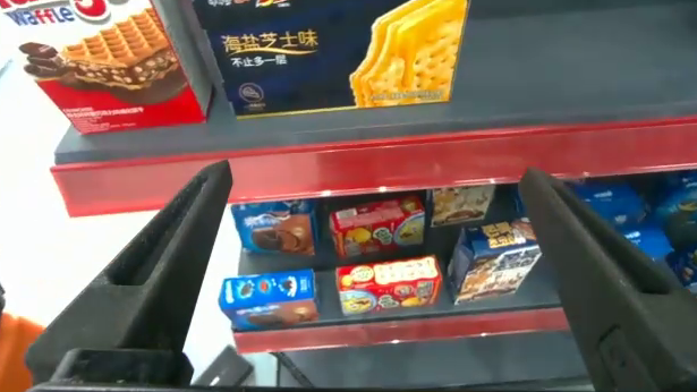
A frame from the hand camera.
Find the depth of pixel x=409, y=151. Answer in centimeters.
25.5 cm
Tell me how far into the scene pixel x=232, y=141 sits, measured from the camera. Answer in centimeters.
25.4 cm
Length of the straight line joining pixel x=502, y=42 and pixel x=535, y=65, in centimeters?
3.9 cm
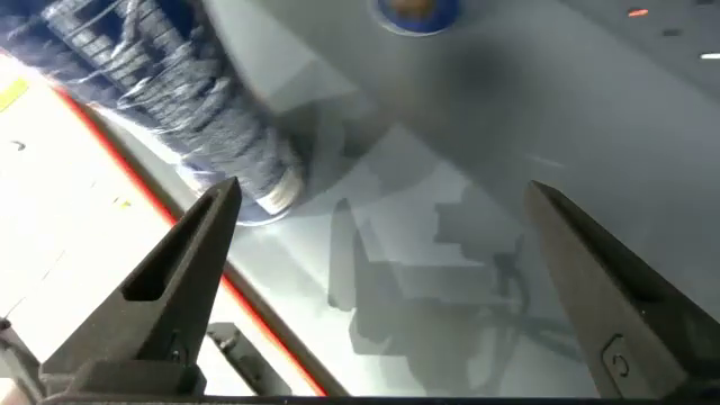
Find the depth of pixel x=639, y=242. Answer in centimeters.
22.9 cm
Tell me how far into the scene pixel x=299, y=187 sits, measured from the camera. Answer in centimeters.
24.3 cm
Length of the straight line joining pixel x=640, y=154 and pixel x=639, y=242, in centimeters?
6.2 cm
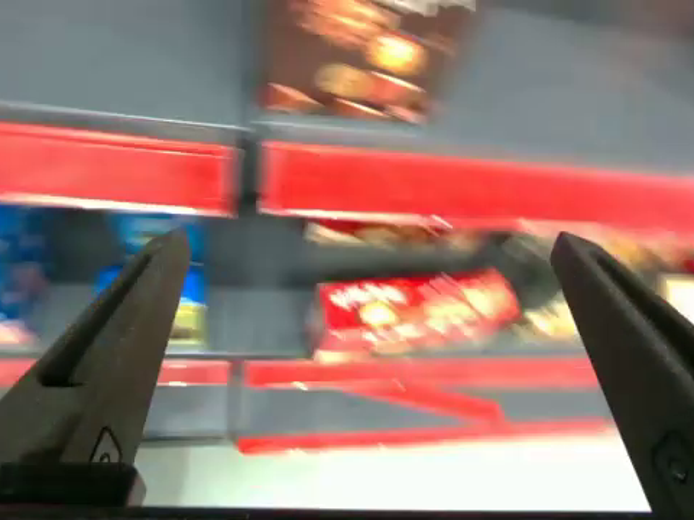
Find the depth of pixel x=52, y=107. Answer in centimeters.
21.7 cm
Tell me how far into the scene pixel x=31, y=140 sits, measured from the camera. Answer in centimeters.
21.5 cm
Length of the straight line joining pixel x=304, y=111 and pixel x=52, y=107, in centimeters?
11.8 cm
